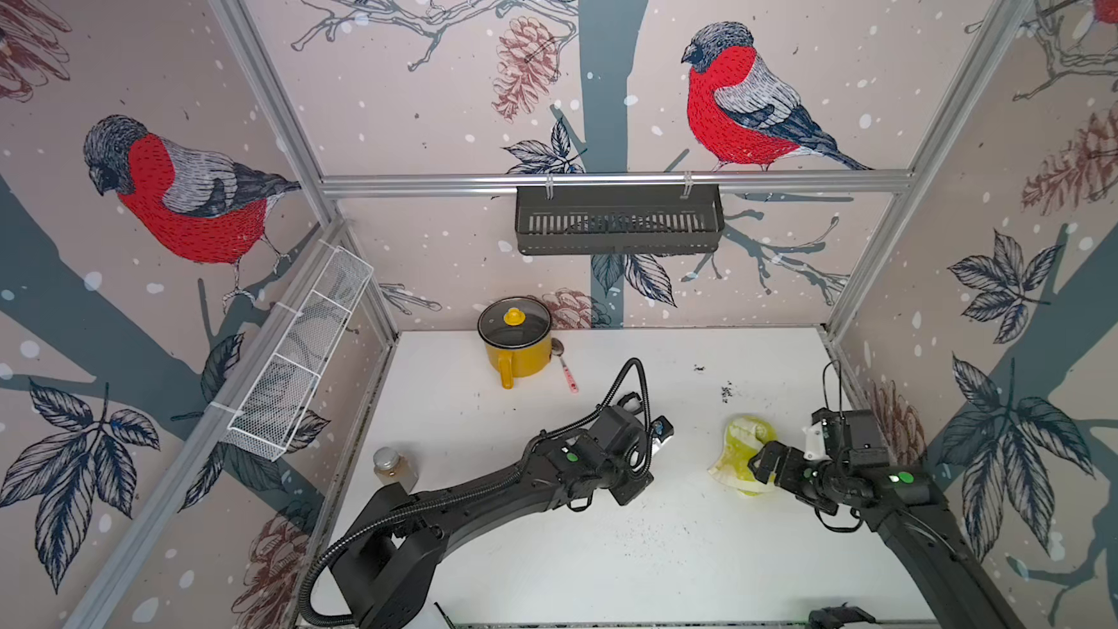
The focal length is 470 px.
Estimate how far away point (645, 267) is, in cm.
114.2
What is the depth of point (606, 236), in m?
1.063
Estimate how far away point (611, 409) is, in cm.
65.3
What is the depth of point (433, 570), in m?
0.444
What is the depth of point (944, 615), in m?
0.458
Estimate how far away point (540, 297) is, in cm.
120.3
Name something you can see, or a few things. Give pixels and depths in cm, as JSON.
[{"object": "black hanging wire basket", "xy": [685, 218], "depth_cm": 95.7}, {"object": "yellow pot with lid", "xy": [514, 330], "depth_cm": 108.7}, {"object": "pink handled spoon", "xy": [557, 347], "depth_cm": 118.7}]
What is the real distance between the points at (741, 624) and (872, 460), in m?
0.404
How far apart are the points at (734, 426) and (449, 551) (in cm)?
67.5
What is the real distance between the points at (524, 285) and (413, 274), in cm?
27.3
